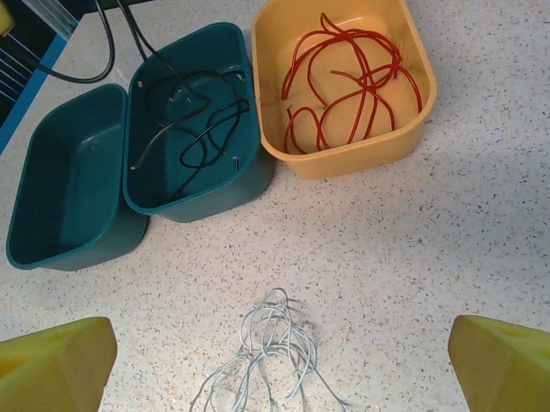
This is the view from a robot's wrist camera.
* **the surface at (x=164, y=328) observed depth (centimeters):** 35.1
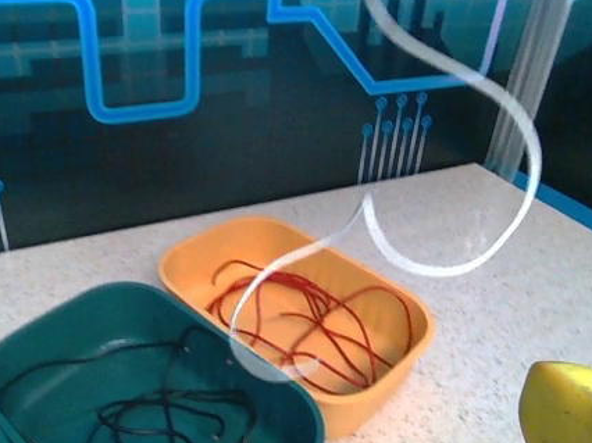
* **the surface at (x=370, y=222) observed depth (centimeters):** 74.1
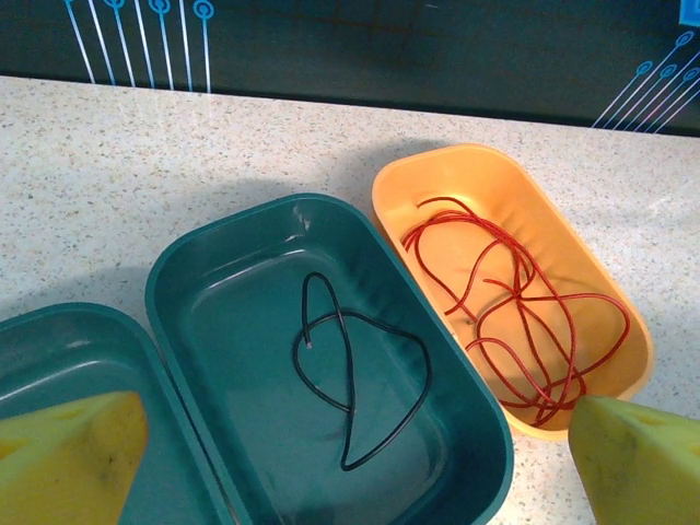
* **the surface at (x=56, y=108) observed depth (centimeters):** 39.3
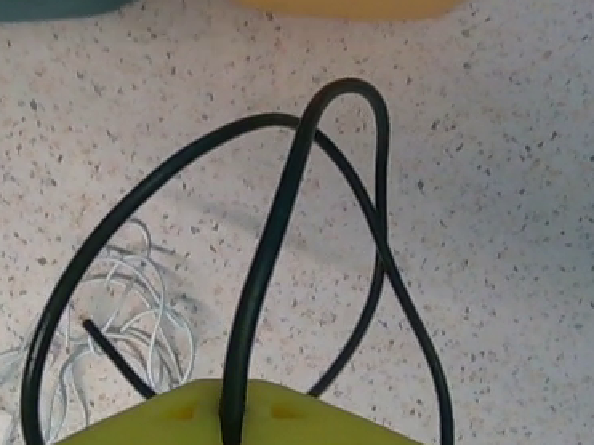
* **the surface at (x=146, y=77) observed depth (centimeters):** 29.4
